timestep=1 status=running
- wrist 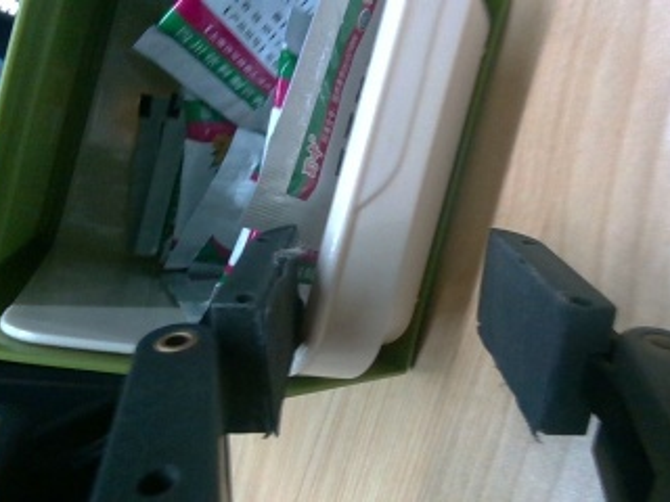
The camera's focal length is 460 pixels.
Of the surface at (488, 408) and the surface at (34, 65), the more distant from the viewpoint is the surface at (488, 408).
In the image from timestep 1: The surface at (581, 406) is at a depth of 0.071 m.
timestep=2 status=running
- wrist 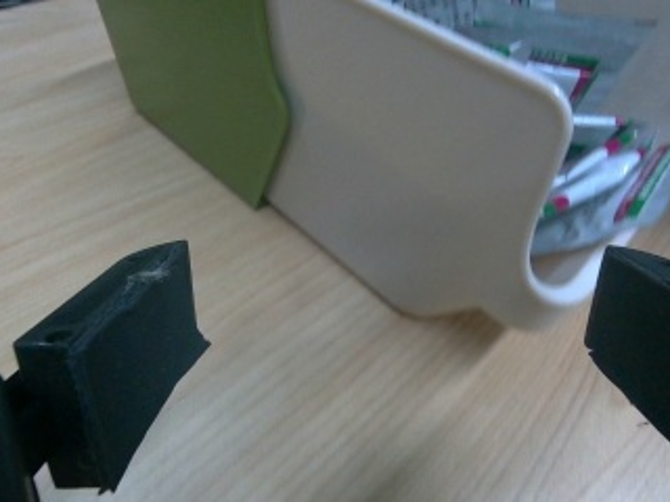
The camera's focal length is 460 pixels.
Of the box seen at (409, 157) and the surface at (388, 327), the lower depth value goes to the box seen at (409, 157).
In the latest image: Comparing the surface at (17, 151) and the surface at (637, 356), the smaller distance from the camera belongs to the surface at (637, 356).
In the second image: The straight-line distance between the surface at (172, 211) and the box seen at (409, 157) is 0.136 m.
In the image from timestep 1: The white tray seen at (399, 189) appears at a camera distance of 0.109 m.
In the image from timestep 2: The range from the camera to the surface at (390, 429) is 0.157 m.
